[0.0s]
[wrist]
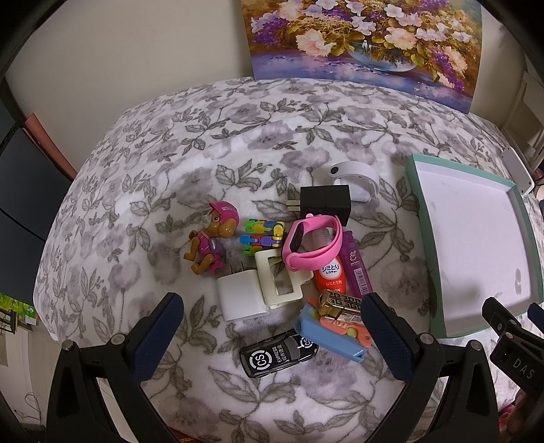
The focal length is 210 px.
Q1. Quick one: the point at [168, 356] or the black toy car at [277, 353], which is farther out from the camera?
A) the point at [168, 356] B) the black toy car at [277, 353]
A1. A) the point at [168, 356]

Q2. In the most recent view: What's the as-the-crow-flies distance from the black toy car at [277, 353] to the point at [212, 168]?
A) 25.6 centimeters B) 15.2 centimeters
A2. A) 25.6 centimeters

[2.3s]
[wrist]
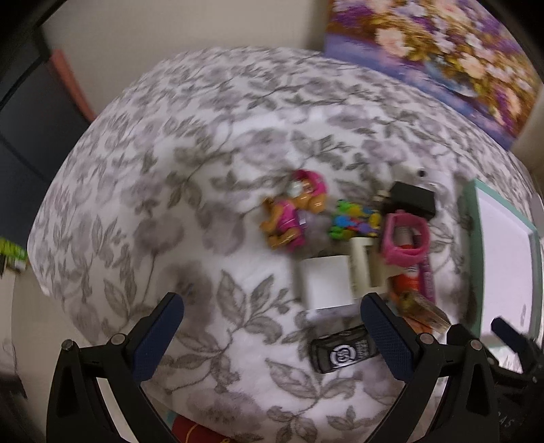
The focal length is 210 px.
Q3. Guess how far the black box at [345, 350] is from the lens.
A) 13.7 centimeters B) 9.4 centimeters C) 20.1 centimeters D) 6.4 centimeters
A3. A) 13.7 centimeters

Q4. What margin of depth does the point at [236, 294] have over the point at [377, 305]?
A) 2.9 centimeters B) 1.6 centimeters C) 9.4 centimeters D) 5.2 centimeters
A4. C) 9.4 centimeters

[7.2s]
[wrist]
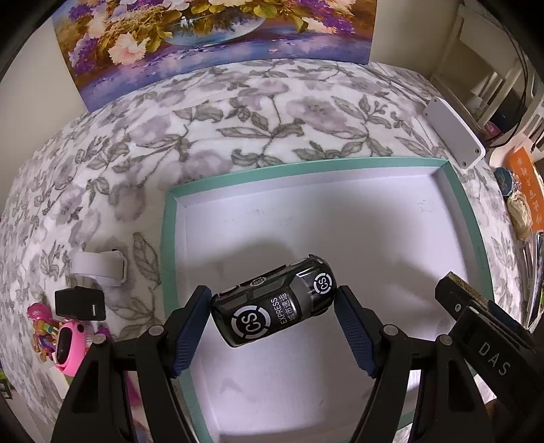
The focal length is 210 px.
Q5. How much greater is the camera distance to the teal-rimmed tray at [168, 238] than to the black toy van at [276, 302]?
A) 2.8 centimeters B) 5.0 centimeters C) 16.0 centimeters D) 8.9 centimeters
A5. B) 5.0 centimeters

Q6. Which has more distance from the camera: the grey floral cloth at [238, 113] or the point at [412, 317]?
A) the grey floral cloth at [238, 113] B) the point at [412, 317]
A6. A) the grey floral cloth at [238, 113]

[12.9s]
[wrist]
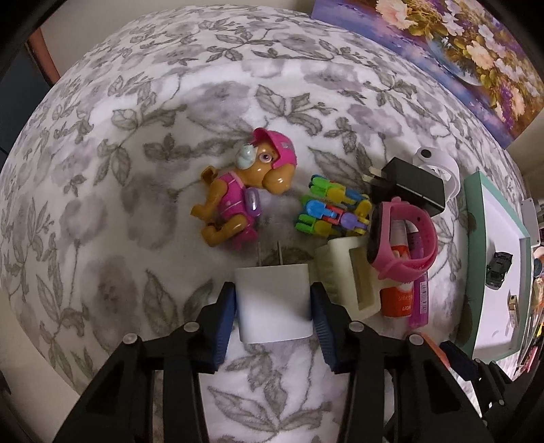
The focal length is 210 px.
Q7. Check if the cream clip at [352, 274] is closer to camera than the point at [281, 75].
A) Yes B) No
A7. A) Yes

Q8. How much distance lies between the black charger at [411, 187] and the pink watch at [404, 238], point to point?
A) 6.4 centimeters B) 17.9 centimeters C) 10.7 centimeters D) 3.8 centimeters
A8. D) 3.8 centimeters

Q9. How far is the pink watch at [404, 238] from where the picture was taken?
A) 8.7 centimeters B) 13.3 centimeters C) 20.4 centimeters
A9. B) 13.3 centimeters

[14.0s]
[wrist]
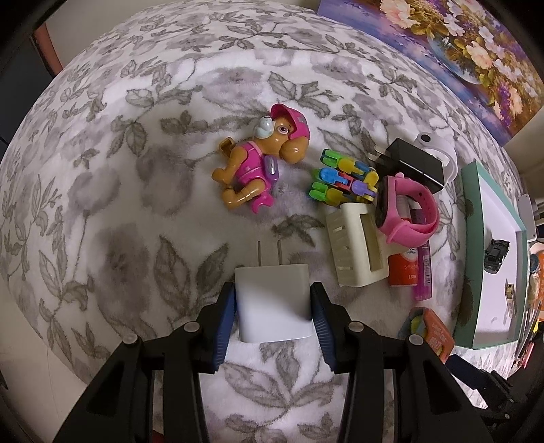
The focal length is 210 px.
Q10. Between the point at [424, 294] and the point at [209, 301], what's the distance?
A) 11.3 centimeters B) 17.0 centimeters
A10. B) 17.0 centimeters

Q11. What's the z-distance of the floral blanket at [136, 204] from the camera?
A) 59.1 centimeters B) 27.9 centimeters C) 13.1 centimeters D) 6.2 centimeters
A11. C) 13.1 centimeters

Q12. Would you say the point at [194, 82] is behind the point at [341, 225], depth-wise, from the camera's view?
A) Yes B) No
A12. A) Yes

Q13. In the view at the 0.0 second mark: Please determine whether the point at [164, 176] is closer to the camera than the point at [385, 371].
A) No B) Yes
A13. A) No

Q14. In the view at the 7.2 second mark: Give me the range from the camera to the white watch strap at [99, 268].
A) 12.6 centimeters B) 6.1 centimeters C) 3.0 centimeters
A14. A) 12.6 centimeters

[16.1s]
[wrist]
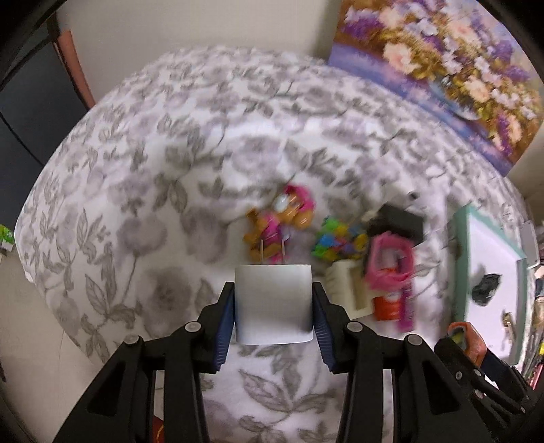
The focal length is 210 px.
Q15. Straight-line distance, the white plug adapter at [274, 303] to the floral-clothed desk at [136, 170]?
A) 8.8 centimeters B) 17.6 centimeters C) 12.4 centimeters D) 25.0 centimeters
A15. D) 25.0 centimeters

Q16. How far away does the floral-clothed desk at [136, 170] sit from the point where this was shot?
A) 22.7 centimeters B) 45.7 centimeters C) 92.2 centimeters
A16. A) 22.7 centimeters

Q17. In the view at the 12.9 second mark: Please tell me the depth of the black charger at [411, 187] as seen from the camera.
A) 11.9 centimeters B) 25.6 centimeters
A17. A) 11.9 centimeters

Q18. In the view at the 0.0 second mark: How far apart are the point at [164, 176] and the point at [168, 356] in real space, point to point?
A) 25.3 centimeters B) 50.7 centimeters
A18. A) 25.3 centimeters

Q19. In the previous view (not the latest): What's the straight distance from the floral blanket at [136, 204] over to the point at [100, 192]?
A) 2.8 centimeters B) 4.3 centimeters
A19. B) 4.3 centimeters

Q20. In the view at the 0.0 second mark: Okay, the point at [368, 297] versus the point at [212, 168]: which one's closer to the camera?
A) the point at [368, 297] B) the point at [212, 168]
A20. A) the point at [368, 297]

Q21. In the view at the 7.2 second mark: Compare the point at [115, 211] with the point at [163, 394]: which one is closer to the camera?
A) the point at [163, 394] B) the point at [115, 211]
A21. A) the point at [163, 394]

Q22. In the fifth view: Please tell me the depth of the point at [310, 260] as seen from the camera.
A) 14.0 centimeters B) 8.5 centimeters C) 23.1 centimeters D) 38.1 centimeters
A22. A) 14.0 centimeters

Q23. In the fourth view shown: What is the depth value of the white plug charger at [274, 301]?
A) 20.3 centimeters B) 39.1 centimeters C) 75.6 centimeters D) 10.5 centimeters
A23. D) 10.5 centimeters

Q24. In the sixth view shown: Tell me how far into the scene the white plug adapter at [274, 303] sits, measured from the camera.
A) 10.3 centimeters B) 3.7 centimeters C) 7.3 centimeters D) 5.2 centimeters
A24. A) 10.3 centimeters

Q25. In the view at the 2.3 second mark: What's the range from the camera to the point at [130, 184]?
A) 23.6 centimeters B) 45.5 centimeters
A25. A) 23.6 centimeters

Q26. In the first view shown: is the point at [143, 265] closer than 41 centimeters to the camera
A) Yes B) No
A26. A) Yes

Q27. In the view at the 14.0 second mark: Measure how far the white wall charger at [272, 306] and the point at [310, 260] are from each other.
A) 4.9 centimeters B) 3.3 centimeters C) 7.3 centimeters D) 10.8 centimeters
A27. A) 4.9 centimeters

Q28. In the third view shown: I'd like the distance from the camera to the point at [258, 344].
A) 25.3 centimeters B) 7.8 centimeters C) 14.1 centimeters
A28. C) 14.1 centimeters

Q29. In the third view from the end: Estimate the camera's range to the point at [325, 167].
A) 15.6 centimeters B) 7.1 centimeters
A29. A) 15.6 centimeters

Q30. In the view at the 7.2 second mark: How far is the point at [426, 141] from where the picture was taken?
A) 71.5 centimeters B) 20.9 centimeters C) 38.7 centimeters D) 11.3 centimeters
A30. B) 20.9 centimeters

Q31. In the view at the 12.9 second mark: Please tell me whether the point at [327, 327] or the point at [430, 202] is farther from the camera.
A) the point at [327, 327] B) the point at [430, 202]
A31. B) the point at [430, 202]

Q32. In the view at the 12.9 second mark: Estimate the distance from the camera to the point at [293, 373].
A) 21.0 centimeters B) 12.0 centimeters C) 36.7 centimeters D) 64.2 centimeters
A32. B) 12.0 centimeters

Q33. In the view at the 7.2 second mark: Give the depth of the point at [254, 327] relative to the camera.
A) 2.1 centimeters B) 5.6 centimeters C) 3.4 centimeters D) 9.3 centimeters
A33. D) 9.3 centimeters

